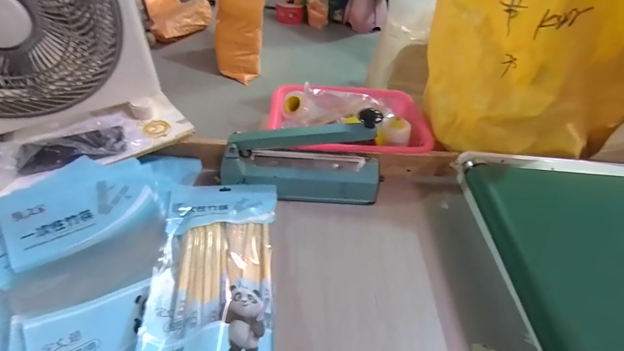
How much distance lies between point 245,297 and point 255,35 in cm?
172.7

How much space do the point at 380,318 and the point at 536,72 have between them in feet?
1.57

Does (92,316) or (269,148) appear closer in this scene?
(92,316)

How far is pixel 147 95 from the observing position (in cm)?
67.5

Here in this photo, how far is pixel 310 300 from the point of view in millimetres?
487

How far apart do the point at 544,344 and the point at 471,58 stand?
480 mm

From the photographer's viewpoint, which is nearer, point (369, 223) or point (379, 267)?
point (379, 267)

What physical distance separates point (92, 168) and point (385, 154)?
0.55 metres

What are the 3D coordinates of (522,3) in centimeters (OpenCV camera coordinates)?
(32.3, -26.4, 47.7)

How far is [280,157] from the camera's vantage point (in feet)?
1.95

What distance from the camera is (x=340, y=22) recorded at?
2677 mm

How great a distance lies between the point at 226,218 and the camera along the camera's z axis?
531 mm

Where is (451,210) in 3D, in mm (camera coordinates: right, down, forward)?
(284, 71, 631)

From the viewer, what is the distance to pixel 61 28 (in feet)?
1.72

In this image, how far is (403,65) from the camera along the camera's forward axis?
1.14m

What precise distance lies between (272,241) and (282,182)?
116mm

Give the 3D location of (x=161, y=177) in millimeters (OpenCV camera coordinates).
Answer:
(-294, 3, 606)

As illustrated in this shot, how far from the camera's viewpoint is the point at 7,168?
497 mm

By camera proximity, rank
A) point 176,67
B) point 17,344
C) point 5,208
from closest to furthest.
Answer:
1. point 17,344
2. point 5,208
3. point 176,67

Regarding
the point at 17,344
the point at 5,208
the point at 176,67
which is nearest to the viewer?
the point at 17,344

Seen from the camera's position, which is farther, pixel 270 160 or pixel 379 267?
pixel 270 160

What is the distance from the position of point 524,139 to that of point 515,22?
0.22 m

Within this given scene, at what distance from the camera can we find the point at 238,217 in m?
0.54
